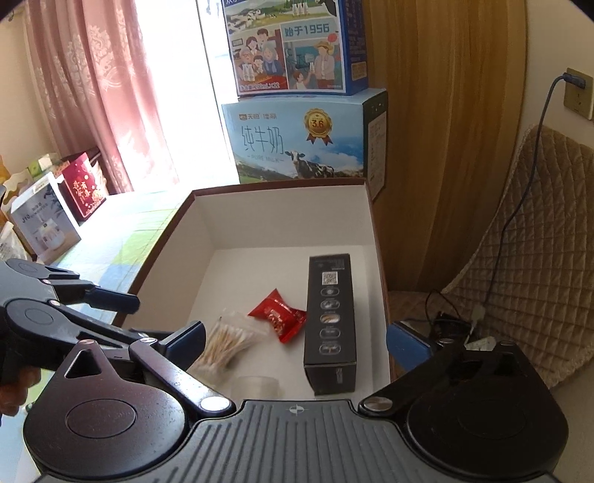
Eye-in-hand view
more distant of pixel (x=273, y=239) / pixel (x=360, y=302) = pixel (x=273, y=239)
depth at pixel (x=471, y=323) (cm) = 57.2
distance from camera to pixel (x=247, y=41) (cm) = 36.0
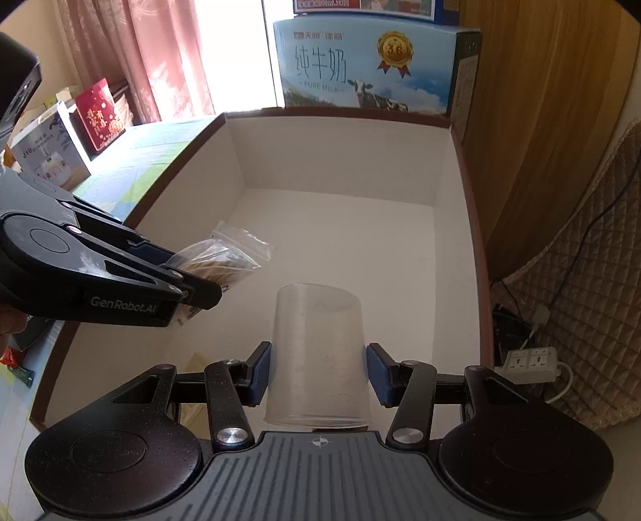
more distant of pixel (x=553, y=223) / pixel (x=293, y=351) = pixel (x=553, y=223)
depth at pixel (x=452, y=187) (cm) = 22.9
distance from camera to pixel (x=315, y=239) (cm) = 31.5
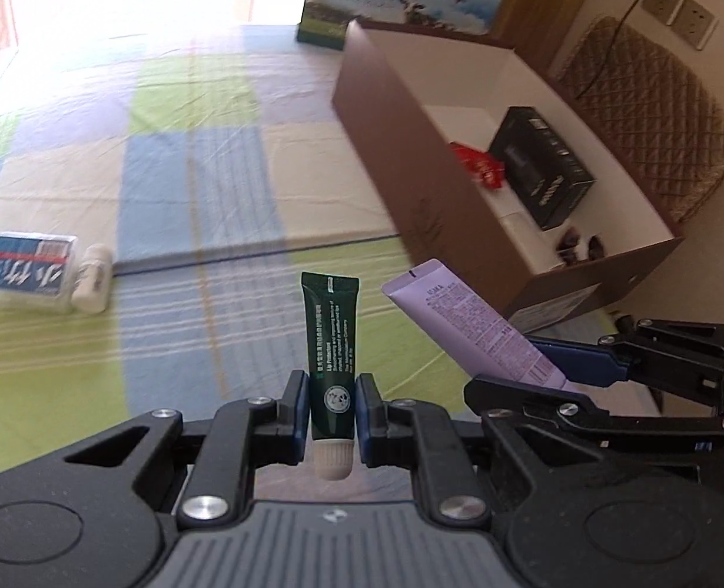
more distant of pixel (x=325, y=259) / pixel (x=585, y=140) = pixel (x=585, y=140)
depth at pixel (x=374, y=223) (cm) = 40.7
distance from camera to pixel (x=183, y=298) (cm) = 31.6
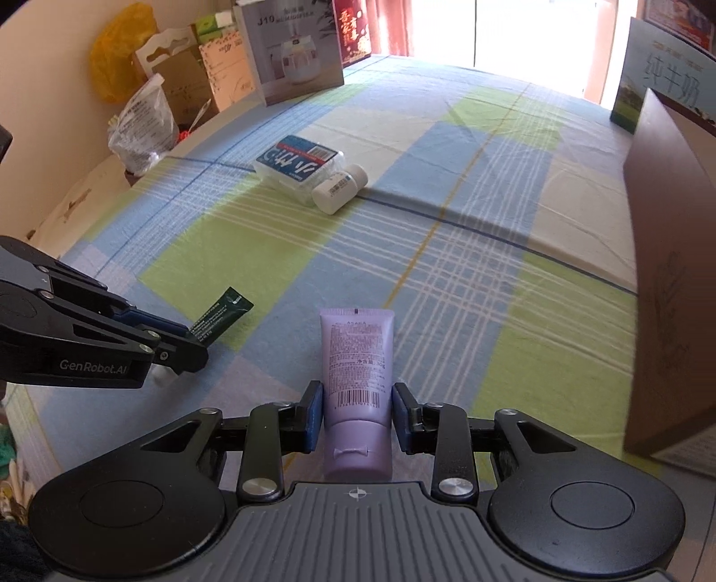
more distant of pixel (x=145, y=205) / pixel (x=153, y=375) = pixel (x=145, y=205)
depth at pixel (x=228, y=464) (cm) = 15.1
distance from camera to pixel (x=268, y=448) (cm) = 7.2
